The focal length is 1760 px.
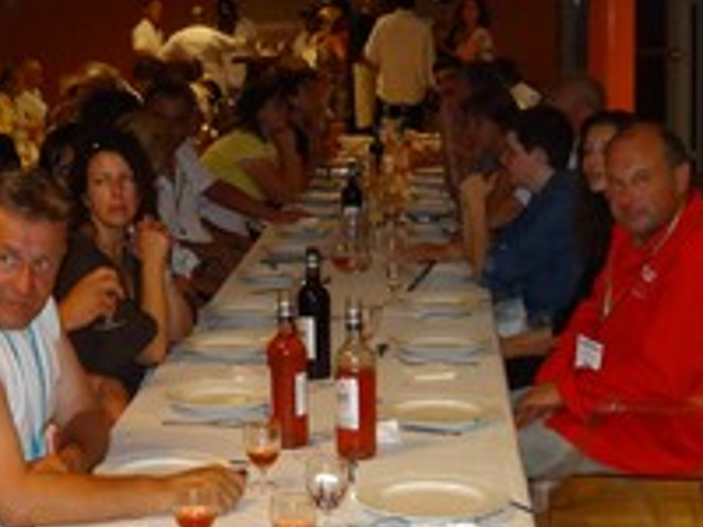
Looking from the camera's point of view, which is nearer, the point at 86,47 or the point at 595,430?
the point at 595,430

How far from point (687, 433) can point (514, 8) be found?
1558 centimetres

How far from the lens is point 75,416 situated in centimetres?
342

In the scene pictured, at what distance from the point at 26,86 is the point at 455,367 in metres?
10.6

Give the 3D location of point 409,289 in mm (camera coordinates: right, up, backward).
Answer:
(174, -82, -5483)

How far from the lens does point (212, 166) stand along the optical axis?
7818mm

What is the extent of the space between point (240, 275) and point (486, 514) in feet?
10.6

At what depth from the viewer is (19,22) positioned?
19731 millimetres

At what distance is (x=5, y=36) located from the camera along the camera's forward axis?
65.0 ft

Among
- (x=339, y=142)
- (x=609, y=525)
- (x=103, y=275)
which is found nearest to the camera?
(x=103, y=275)

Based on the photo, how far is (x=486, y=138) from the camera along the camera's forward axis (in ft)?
23.4

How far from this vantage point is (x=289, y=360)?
10.4 ft

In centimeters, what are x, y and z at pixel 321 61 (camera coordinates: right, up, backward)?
(-24, 157, -1394)

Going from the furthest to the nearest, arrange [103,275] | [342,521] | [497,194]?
[497,194] → [103,275] → [342,521]

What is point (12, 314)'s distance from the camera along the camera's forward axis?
116 inches

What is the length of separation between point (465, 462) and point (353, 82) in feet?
39.0

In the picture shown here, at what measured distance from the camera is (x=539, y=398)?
445cm

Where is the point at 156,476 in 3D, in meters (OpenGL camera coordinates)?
(-0.32, -0.35, -2.88)

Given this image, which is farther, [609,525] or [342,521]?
[609,525]

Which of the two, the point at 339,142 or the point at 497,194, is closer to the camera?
the point at 497,194

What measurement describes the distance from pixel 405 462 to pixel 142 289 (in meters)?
1.51

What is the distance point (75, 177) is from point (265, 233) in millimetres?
2643

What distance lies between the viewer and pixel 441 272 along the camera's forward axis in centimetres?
591
